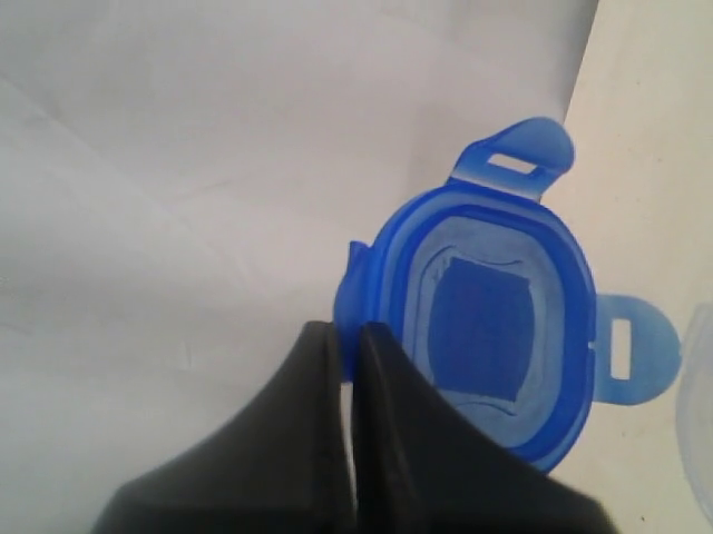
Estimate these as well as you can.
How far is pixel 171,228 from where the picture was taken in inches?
16.1

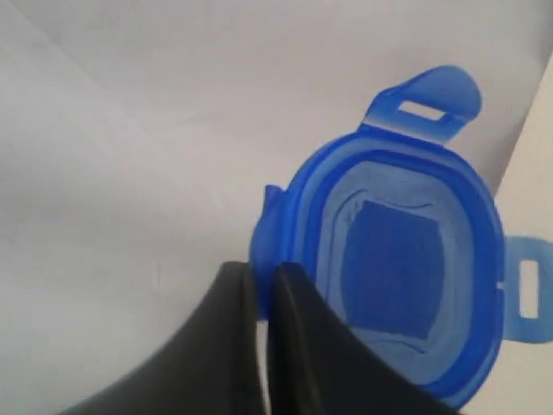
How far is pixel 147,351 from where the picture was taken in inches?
17.2

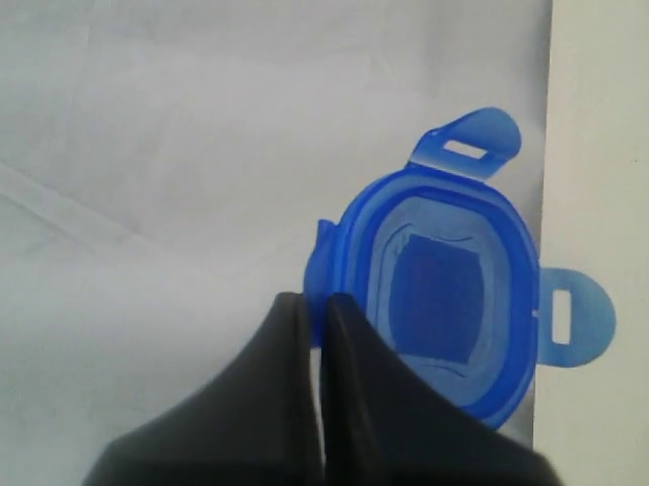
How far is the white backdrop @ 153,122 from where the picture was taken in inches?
17.7

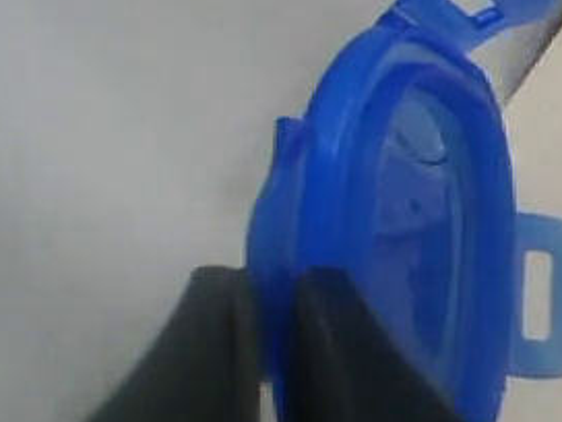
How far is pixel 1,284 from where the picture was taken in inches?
17.3

